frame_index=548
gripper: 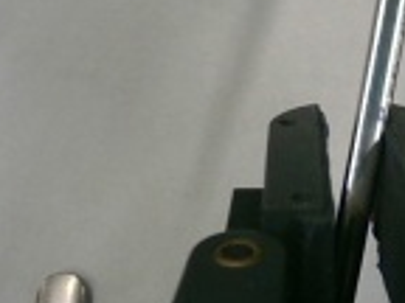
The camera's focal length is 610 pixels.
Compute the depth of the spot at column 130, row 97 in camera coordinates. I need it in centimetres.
17.5 cm
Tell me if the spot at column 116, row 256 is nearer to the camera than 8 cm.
no
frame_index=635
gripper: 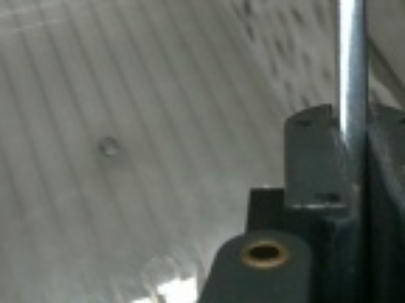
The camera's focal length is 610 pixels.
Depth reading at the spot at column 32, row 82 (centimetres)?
25.2 cm
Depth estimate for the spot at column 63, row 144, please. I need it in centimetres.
23.9 cm
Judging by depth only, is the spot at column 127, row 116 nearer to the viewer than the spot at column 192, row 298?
no
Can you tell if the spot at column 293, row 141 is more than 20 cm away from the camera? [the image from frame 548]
no
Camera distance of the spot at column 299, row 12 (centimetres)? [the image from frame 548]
17.1 cm
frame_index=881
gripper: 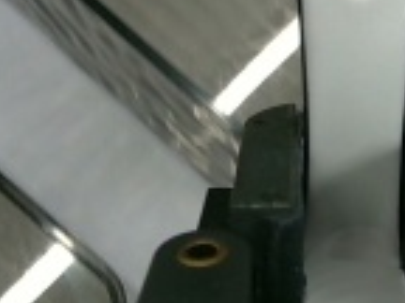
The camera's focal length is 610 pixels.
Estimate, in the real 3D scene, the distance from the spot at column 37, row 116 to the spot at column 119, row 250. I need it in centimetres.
5.8 cm
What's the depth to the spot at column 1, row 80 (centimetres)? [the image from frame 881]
23.5 cm
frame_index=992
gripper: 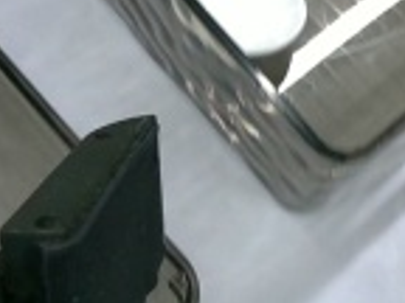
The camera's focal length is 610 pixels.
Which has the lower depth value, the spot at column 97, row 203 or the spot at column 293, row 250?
the spot at column 97, row 203
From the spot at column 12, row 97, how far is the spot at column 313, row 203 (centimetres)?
11.6 cm
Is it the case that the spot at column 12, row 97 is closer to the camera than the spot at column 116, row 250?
no
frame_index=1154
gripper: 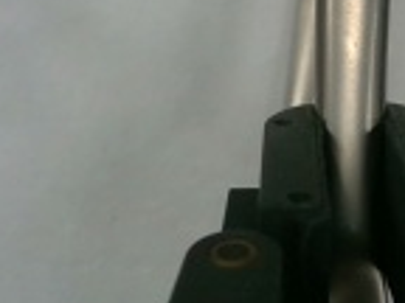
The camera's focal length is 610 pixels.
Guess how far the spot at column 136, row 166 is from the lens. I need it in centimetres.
14.3 cm
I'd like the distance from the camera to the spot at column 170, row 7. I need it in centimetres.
14.0 cm
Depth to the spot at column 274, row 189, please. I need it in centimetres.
7.7 cm
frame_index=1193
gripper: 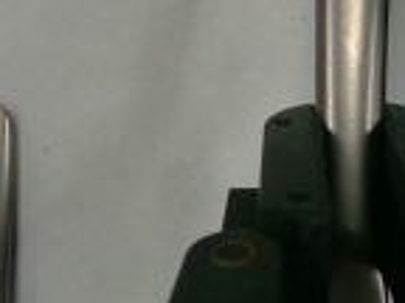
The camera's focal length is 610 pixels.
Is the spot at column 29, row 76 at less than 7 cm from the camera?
no
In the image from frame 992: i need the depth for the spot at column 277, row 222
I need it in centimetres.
22.1 cm
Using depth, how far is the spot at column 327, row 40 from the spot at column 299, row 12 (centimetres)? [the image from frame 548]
1.2 cm
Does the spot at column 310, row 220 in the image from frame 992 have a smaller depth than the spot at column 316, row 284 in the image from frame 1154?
no
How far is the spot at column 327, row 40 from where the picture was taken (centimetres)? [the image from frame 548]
16.7 cm
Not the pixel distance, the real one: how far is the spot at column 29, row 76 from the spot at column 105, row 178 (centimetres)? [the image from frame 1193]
3.1 cm
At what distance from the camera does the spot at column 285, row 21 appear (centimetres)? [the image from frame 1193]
15.5 cm
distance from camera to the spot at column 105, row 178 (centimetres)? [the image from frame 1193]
15.6 cm
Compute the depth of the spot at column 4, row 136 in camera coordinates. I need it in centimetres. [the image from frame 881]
22.9 cm
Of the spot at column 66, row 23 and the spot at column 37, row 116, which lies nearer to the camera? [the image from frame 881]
the spot at column 66, row 23
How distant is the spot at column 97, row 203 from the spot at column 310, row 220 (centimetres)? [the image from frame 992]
15.5 cm
